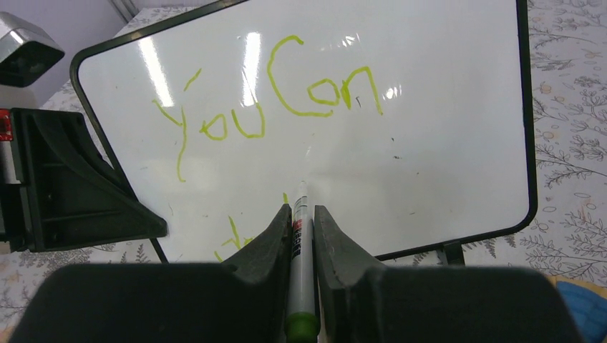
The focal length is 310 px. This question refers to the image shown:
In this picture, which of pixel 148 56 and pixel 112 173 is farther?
pixel 112 173

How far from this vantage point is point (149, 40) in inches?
8.01

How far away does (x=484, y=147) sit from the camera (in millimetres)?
212

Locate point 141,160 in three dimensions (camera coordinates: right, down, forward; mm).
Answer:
(-126, -11, 236)

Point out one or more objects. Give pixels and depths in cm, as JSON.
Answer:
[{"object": "green marker", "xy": [300, 250], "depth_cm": 11.0}]

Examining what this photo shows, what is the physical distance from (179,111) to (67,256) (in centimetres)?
26.2

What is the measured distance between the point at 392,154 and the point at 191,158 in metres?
0.148

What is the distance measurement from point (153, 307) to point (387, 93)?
0.653 feet

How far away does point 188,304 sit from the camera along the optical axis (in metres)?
0.032

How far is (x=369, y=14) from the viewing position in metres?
0.188

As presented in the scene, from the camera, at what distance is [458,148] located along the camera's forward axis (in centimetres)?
21.4

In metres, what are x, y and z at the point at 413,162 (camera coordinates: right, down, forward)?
(0.076, -0.009, 0.220)

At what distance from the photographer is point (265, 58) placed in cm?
20.2

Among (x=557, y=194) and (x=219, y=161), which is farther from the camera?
(x=557, y=194)

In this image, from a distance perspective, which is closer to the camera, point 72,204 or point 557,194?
point 72,204

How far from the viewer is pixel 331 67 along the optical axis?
202mm

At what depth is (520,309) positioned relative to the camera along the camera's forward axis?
0.031 meters

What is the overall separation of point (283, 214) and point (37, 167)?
0.192m
